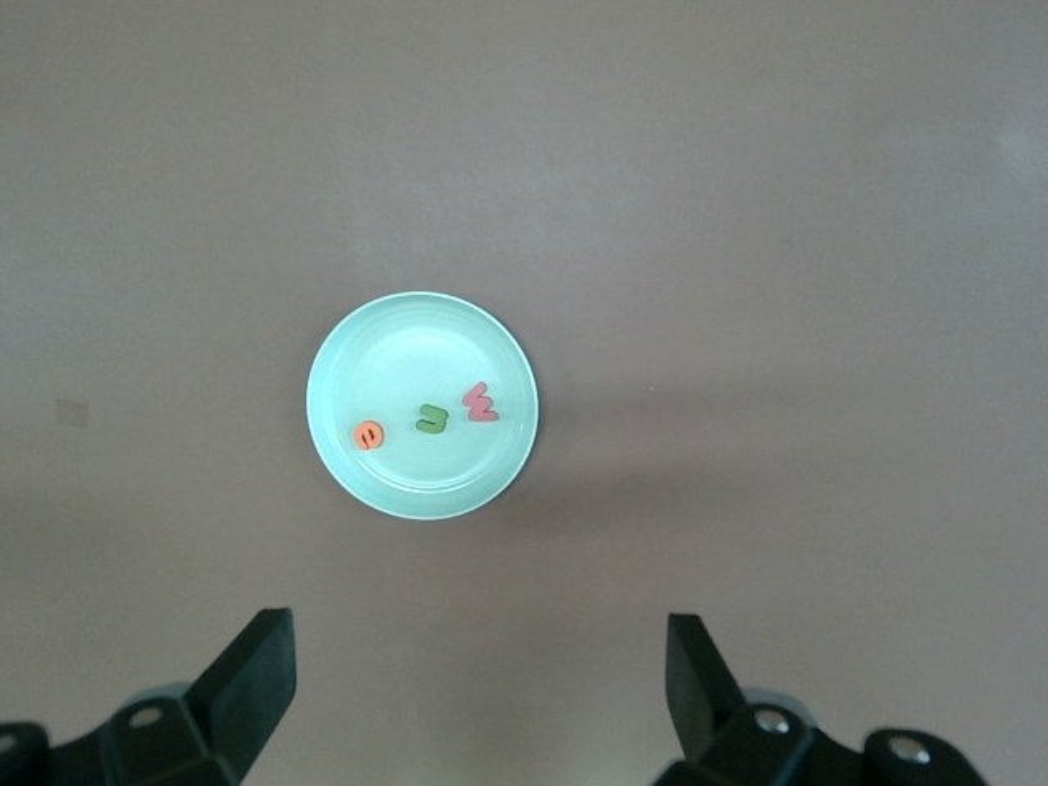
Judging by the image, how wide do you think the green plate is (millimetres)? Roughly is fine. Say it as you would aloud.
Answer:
One hundred ninety-nine millimetres
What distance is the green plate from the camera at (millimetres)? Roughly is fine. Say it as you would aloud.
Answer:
Five hundred fifty millimetres
